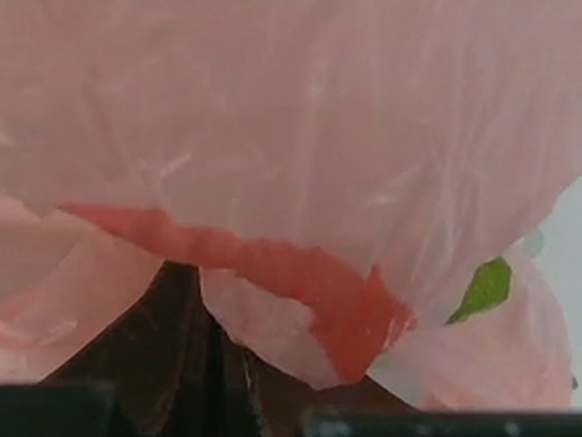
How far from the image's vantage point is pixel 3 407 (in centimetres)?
3.4

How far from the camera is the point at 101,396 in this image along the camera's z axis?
0.036 metres

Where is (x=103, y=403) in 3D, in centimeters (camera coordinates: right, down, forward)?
(-0.8, 0.8, 3.6)

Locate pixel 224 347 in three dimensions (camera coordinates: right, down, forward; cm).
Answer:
(-0.8, 1.5, 9.4)

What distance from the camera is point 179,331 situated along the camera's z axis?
0.320 ft

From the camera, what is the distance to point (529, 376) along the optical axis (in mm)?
178

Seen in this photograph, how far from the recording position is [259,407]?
0.246 feet

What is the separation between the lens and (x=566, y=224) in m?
0.169

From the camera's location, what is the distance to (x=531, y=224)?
16.6cm

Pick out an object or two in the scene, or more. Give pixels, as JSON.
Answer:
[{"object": "bag film", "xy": [167, 1]}]

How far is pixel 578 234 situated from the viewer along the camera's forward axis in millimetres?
170
